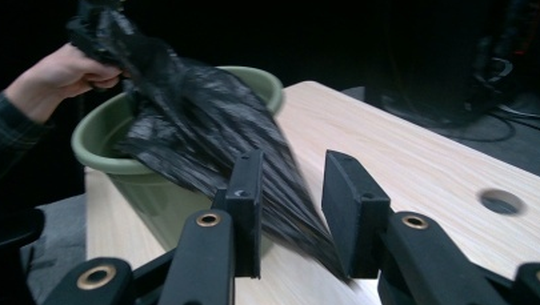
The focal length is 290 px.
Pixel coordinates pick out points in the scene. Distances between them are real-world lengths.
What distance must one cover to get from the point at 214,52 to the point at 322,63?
607 millimetres

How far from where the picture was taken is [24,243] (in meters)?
0.475

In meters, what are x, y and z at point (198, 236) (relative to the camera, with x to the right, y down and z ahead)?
(-0.016, 0.018, 0.063)

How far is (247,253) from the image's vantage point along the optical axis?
7.6cm

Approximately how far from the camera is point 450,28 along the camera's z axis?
4.583 feet

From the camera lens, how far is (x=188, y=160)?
22.4 centimetres

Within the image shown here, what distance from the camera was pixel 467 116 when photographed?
5.287 ft

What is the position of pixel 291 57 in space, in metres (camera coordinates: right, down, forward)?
(0.108, -0.482, 1.474)

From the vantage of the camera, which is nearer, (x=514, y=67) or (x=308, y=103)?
(x=308, y=103)

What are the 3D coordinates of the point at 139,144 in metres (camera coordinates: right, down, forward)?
(-0.105, -0.007, 0.232)

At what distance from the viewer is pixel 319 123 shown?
62.1 centimetres

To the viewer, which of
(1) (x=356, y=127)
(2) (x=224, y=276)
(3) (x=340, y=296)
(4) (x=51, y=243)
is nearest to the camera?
(2) (x=224, y=276)

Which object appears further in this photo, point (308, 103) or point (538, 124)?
point (538, 124)

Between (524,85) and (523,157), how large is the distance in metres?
0.666

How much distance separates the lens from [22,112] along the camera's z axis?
412 mm

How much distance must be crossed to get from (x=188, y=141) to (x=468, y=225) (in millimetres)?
356

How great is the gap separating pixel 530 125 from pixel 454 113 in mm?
425

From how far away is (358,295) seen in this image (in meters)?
0.314

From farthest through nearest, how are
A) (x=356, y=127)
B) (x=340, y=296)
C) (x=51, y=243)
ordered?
(x=51, y=243), (x=356, y=127), (x=340, y=296)

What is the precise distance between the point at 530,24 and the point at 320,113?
168.2 cm

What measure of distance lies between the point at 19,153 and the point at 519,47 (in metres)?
2.201

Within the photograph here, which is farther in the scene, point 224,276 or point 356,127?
point 356,127

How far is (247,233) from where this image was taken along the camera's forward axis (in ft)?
0.243
